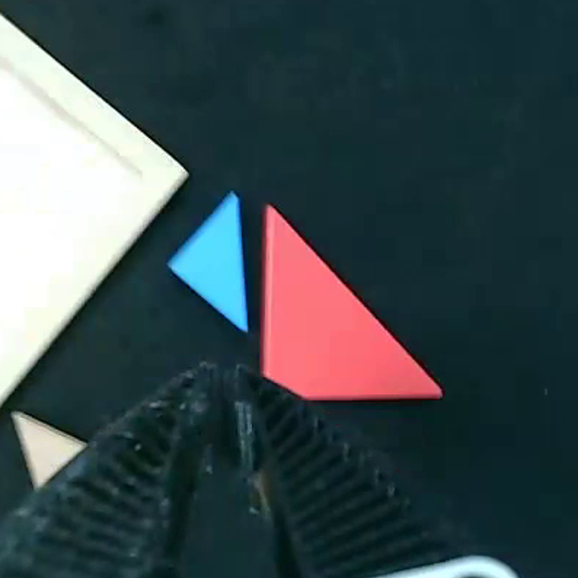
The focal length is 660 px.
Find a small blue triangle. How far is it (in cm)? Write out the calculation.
Pixel: (210, 259)
Opposite edges: (169, 267), (242, 261)
Size in pixels = √((242 − 169)² + (267 − 261)²) = 73 px
True size ≈ 2.5 cm
Depth = focal length × true size / size in pixels = 660 × 2.5 / 73 = 22.6 cm
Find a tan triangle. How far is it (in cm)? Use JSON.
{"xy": [47, 449], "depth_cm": 21.7}
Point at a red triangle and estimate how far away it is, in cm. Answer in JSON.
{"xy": [329, 350], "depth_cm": 24.1}
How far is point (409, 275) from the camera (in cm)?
25.3
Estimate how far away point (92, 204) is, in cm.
22.1
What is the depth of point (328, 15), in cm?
24.5
